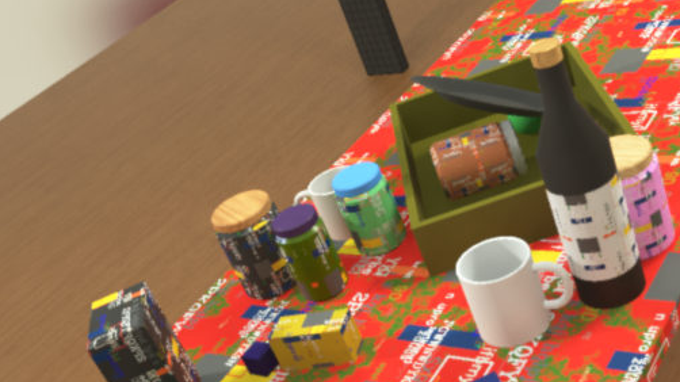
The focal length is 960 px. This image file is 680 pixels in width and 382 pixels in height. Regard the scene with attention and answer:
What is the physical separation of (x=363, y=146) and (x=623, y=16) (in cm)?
51.9

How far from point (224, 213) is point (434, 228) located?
29.0 cm

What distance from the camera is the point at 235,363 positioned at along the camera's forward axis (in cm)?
120.0

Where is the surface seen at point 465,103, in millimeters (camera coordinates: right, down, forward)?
(167, -116, 1269)

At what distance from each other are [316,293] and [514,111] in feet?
1.15

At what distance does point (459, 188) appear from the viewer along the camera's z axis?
4.249ft

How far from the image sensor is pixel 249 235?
1247 millimetres

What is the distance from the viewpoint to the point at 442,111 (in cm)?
152.0

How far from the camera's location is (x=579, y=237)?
3.230 ft

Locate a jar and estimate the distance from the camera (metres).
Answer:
(309, 252), 1.205 metres

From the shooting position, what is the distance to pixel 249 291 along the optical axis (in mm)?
1302

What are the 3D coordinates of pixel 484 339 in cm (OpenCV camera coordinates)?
(16.1, 16.5, 105.2)

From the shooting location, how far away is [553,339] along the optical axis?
101.4cm

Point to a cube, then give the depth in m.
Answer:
(260, 359), 1.138 m

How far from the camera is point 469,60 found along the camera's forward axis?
176.0 centimetres
